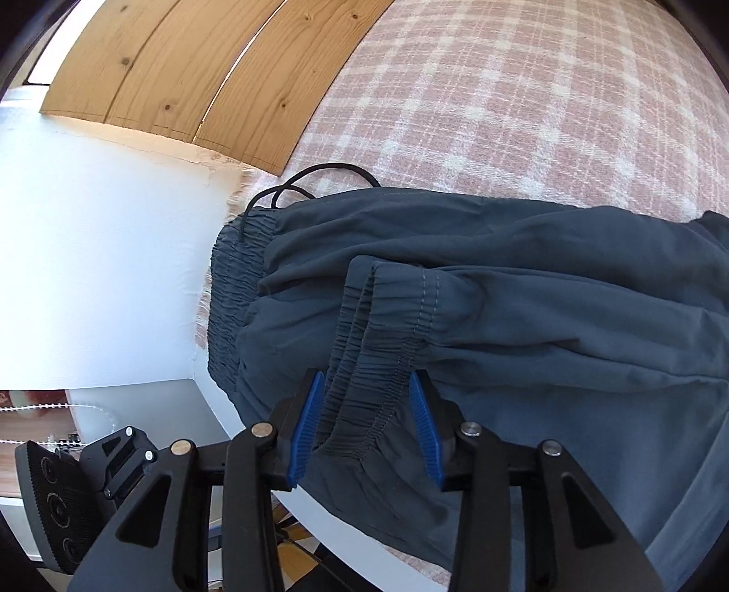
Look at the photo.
I'm wondering how far point (x=338, y=69) is from point (x=261, y=286). (in cm)
About 22.0 cm

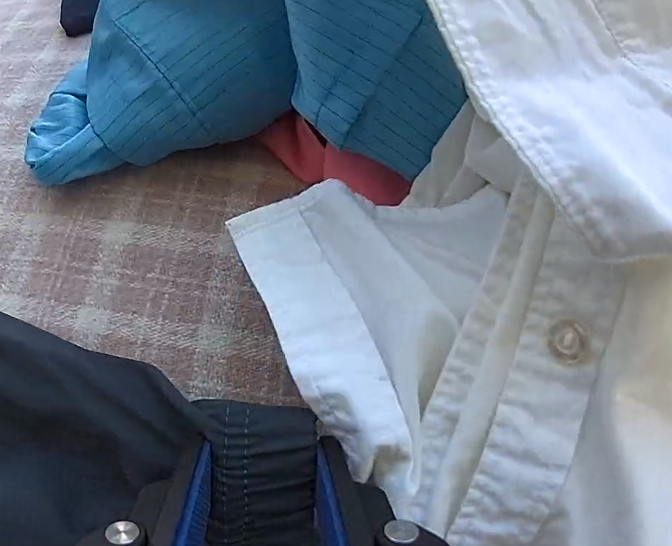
I'm wondering how far point (x=97, y=198) is from point (x=344, y=108). (in cm)
About 11.2 cm

